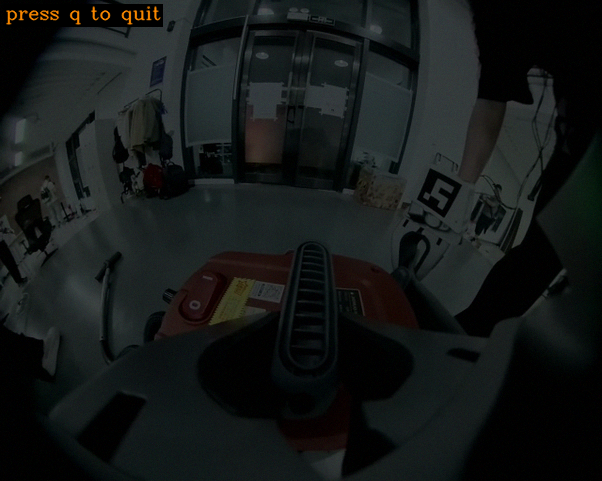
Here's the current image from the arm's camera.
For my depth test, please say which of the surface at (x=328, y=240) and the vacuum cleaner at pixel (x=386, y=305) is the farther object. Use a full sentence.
Of the surface at (x=328, y=240) and the vacuum cleaner at pixel (x=386, y=305), the one with the larger depth is the surface at (x=328, y=240).
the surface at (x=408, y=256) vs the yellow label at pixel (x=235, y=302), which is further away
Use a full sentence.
As for the surface at (x=408, y=256) and the yellow label at pixel (x=235, y=302), the farther away is the surface at (x=408, y=256).
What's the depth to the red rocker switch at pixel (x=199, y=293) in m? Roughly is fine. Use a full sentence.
From the lens, the red rocker switch at pixel (x=199, y=293) is about 0.11 meters away.
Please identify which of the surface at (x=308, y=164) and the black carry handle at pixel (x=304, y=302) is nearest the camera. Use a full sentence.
Comparing the surface at (x=308, y=164) and the black carry handle at pixel (x=304, y=302), the smaller distance from the camera belongs to the black carry handle at pixel (x=304, y=302).
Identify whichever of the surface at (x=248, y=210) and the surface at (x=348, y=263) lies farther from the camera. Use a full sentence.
Looking at the surface at (x=248, y=210) and the surface at (x=348, y=263), the one further back is the surface at (x=248, y=210).
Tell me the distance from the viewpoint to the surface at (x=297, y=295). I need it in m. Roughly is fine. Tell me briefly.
The depth of the surface at (x=297, y=295) is 0.09 meters.
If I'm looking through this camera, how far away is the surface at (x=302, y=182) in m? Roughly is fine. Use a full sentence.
As far as I can tell, the surface at (x=302, y=182) is 2.20 meters from the camera.
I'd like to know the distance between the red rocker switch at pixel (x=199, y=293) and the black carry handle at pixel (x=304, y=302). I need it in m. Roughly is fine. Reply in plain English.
Straight-line distance, the red rocker switch at pixel (x=199, y=293) to the black carry handle at pixel (x=304, y=302): 0.10 meters.
